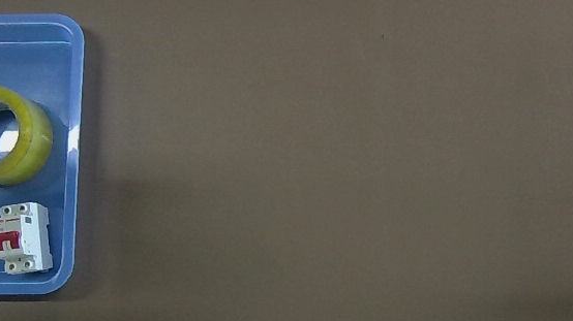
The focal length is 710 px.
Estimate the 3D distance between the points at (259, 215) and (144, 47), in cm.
25.5
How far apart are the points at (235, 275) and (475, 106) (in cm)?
35.5
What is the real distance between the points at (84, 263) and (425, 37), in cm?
49.3
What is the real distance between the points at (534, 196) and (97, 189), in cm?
52.6
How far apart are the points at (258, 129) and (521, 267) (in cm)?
36.1
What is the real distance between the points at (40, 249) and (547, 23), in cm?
65.9
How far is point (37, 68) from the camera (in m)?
0.875
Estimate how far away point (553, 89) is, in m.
0.873
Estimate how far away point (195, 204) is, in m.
0.855
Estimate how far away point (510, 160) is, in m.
0.860
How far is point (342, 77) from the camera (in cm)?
87.5
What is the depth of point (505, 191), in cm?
85.4
